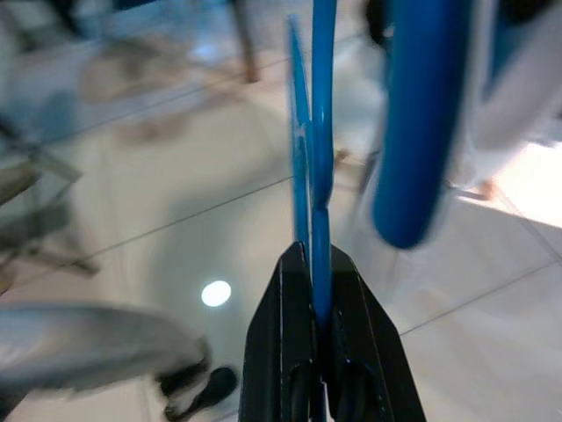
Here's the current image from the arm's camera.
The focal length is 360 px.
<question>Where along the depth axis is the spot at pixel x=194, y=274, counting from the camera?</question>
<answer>About 887mm</answer>
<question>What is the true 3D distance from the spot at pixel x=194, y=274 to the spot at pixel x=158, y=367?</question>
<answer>About 444mm</answer>
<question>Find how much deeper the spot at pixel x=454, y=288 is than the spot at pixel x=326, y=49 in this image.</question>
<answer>About 758mm</answer>
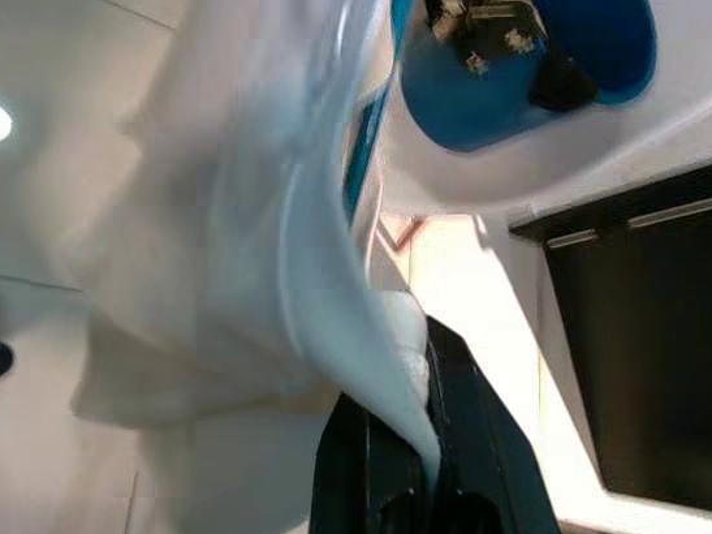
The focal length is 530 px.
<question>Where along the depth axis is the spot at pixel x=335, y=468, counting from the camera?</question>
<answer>About 70mm</answer>
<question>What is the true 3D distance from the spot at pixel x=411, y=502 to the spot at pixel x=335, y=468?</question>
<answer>About 11mm</answer>
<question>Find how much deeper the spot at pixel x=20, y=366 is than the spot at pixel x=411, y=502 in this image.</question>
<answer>About 679mm</answer>
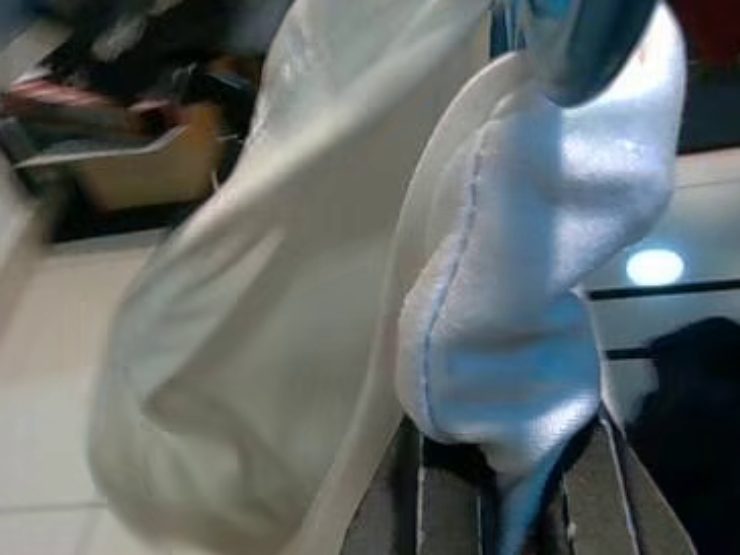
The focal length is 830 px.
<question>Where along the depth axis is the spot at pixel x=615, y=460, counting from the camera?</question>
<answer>About 76mm</answer>
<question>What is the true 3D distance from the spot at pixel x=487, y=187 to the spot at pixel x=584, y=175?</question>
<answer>About 9mm</answer>
